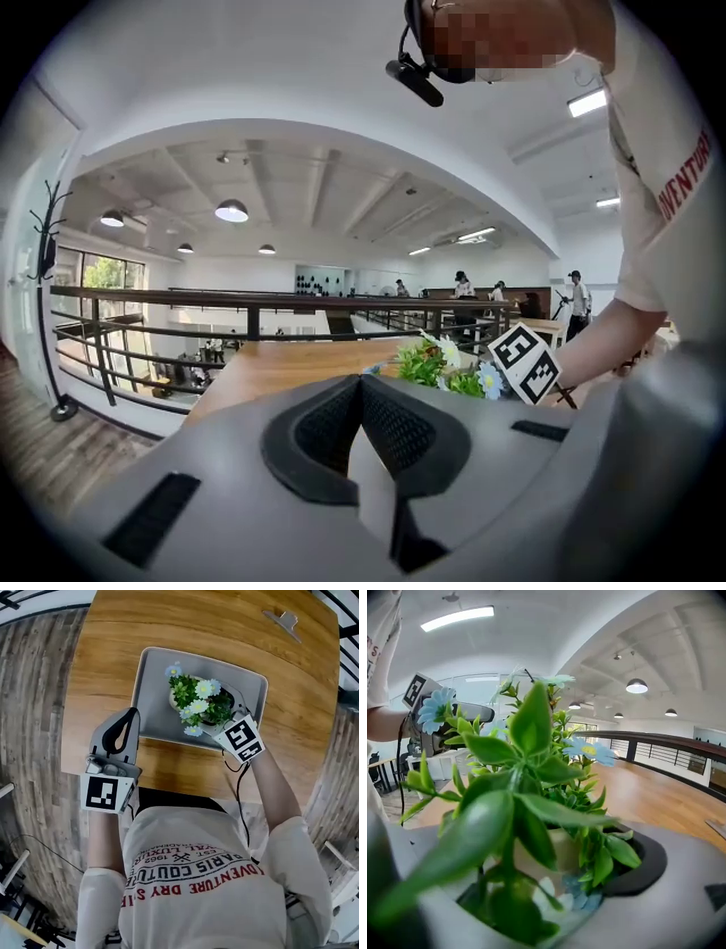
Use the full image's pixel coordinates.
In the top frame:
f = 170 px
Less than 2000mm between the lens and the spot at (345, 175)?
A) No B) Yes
A)
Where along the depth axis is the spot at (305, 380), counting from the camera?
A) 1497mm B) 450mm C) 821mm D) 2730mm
B)
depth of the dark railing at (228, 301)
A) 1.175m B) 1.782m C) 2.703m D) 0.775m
D)
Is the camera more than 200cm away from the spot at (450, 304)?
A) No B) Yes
A)
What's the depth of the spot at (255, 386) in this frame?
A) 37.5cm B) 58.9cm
A)
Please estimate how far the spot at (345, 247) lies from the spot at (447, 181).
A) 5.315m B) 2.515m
A)
